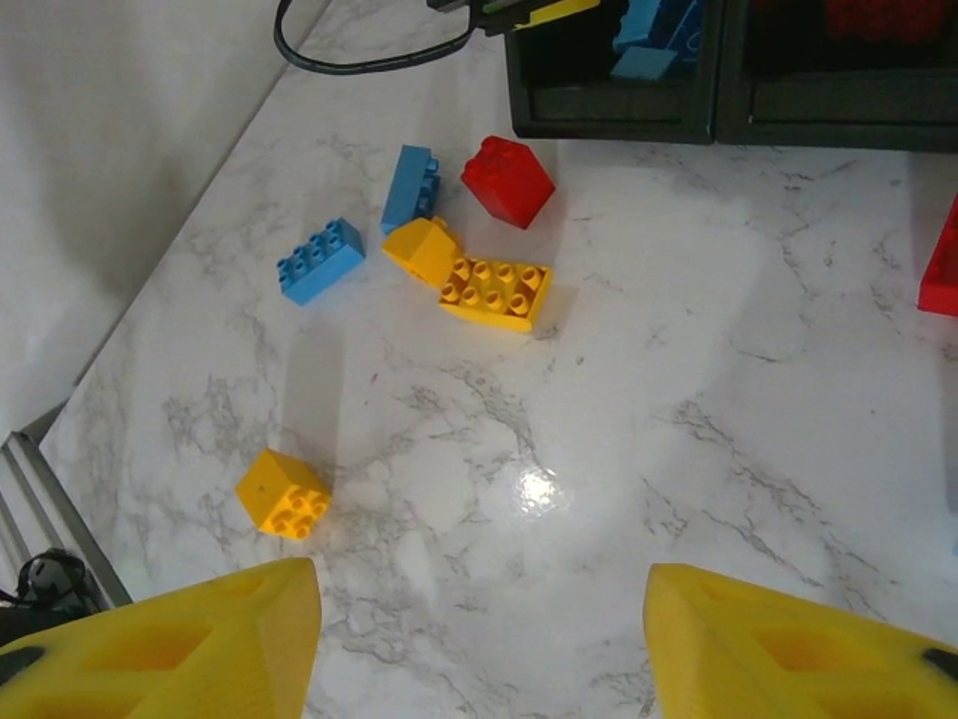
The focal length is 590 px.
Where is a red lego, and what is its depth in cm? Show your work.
Pixel: (503, 176)
Endpoints: (476, 155), (543, 206)
Size in the image = √((543 − 476)² + (206 − 155)²) = 84 px
True size ≈ 4.8 cm
Distance = focal length × true size / size in the image = 590 × 4.8 / 84 = 33.7 cm
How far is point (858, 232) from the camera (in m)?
0.25
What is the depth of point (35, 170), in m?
0.55
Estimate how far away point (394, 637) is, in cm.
28.5
